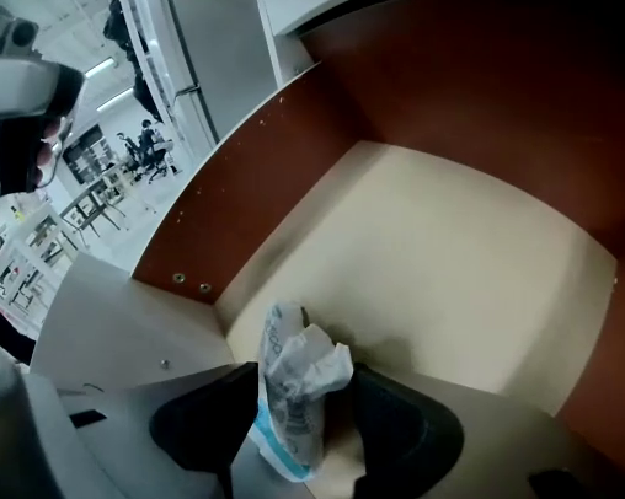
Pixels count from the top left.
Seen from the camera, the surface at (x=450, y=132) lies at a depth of 117 mm.
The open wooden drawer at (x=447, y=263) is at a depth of 104 mm.
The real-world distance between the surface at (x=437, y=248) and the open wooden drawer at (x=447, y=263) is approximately 12 mm.
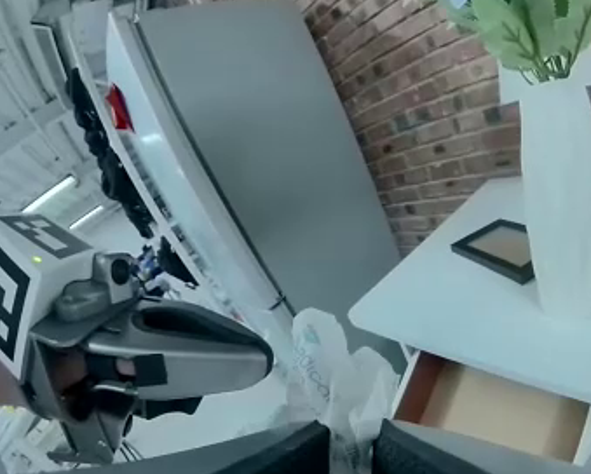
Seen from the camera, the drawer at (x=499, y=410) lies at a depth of 284 mm.
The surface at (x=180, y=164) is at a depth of 596 mm.
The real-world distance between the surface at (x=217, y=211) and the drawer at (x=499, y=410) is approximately 703 mm.
